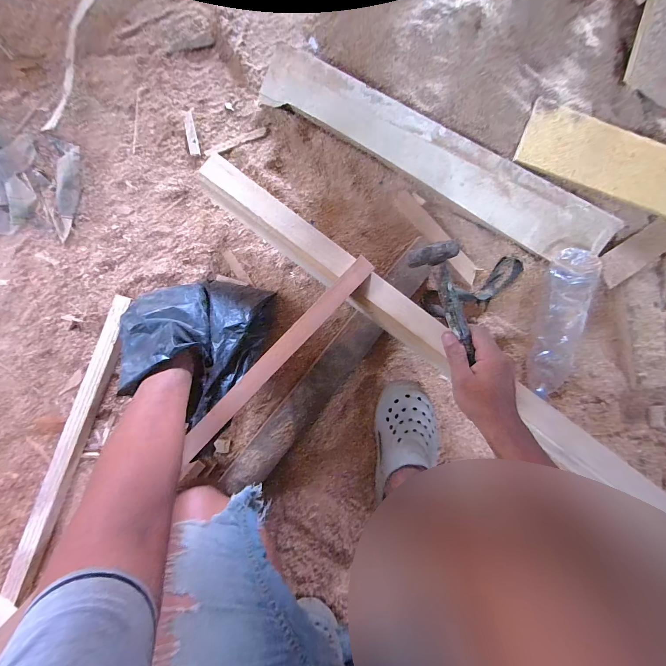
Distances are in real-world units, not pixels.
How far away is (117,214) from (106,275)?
12.6 centimetres

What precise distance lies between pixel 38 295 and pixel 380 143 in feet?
2.411

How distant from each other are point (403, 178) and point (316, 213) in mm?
200

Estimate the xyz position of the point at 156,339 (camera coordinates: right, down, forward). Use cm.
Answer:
(-25.5, 0.9, 43.7)

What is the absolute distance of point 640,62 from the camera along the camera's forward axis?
0.622m

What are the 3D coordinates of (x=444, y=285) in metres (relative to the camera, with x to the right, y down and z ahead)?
(0.145, -0.063, 0.402)

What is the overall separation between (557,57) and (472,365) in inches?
28.75

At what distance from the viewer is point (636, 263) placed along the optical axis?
68.9 centimetres

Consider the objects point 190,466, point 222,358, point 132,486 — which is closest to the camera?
point 132,486

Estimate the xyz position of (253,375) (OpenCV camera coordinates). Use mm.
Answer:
(-121, 64, 461)

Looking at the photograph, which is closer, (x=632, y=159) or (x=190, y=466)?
(x=190, y=466)

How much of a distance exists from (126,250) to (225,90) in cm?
39.4

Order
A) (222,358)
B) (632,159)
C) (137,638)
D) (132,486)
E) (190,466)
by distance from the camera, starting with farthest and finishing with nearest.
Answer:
(632,159)
(190,466)
(222,358)
(132,486)
(137,638)

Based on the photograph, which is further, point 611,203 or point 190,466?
point 611,203

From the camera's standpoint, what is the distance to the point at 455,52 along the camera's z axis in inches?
23.96

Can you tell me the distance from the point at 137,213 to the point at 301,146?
0.363m

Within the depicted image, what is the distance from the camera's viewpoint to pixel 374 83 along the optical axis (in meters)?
0.638

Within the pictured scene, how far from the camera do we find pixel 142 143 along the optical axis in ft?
2.034

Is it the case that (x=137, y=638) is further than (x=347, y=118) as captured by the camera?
No

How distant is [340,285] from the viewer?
468mm

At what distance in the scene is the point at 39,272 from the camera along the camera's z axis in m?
0.576

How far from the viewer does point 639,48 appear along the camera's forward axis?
60.6cm

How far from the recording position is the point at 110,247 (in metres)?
0.603
